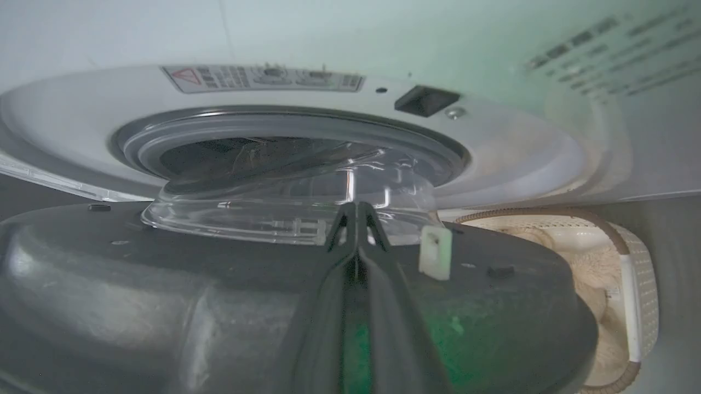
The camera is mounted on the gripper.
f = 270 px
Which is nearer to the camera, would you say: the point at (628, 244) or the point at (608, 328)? The point at (628, 244)
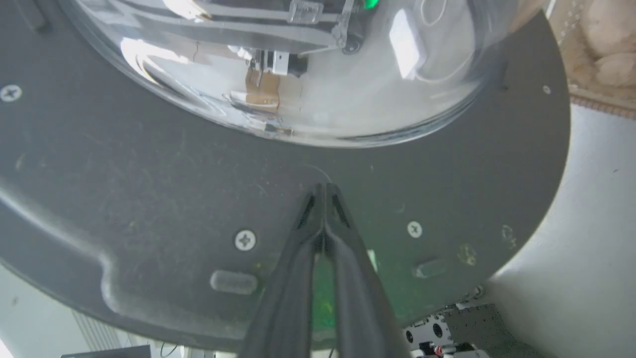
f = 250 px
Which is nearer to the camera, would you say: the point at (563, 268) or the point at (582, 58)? The point at (582, 58)
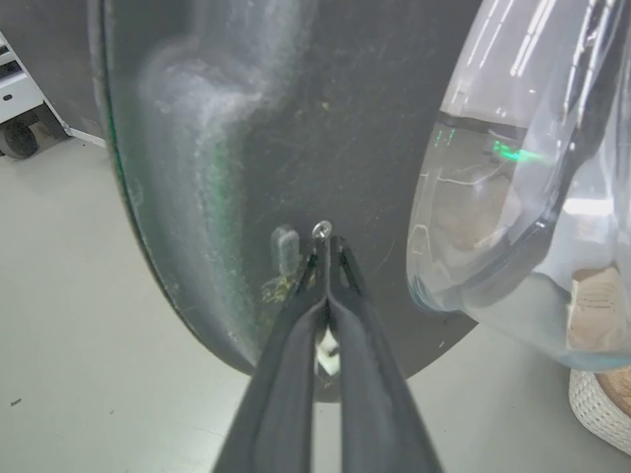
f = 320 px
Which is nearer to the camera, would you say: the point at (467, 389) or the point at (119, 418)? The point at (467, 389)
